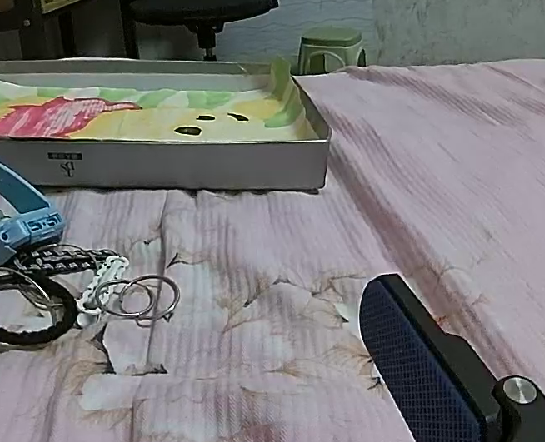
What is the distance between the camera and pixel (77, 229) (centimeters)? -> The depth is 29.3 centimeters.
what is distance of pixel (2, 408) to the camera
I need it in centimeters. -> Approximately 16.5 centimeters.
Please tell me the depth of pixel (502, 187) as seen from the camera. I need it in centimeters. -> I'd say 34.5 centimeters.
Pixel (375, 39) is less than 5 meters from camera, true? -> yes
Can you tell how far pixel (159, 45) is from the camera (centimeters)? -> Its depth is about 216.4 centimeters.
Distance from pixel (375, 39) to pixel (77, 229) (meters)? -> That's roughly 2.158 meters.
